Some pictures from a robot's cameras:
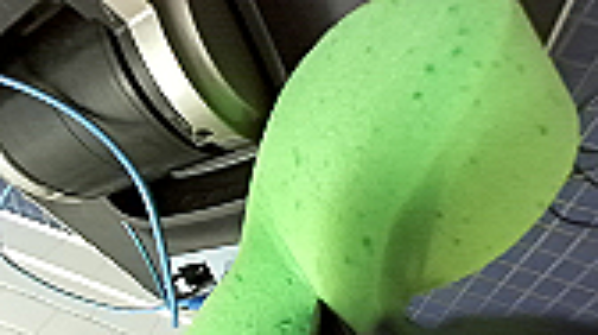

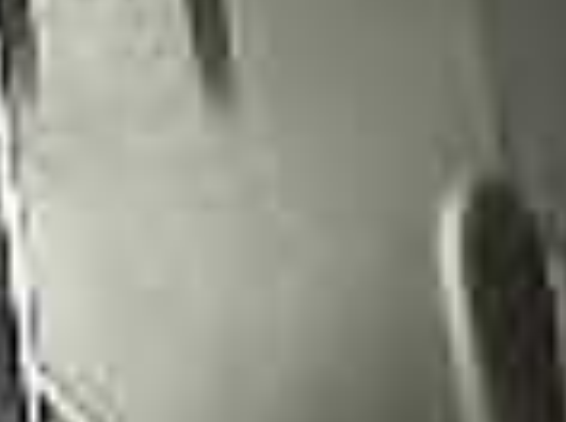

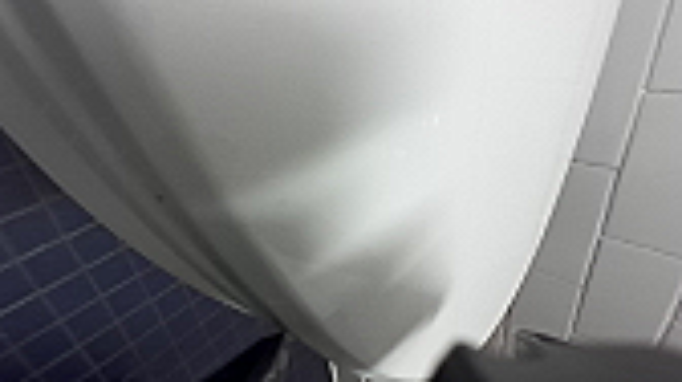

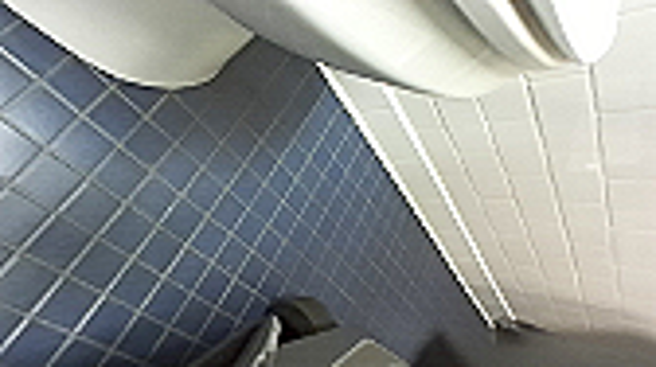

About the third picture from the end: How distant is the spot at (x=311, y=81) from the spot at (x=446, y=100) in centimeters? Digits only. 6
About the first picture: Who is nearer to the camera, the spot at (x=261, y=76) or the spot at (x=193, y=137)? spot at (x=193, y=137)
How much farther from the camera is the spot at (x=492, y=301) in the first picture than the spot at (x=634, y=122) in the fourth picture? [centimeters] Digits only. 12
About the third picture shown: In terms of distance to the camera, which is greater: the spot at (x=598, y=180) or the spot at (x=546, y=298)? spot at (x=546, y=298)
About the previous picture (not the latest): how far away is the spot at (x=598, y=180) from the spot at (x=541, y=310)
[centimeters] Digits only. 21
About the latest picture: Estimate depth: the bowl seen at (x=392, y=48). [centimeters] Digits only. 17
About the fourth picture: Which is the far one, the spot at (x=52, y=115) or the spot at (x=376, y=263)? spot at (x=376, y=263)
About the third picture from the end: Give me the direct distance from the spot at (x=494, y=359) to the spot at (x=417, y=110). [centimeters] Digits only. 12
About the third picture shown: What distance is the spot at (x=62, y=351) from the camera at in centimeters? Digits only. 49
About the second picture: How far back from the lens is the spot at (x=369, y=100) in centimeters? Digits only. 41
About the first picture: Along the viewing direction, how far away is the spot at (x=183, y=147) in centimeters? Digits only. 17
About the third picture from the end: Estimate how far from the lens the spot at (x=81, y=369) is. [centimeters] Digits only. 37
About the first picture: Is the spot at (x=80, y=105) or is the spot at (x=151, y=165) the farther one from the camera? spot at (x=151, y=165)
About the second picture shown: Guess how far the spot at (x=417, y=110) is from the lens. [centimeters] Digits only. 41
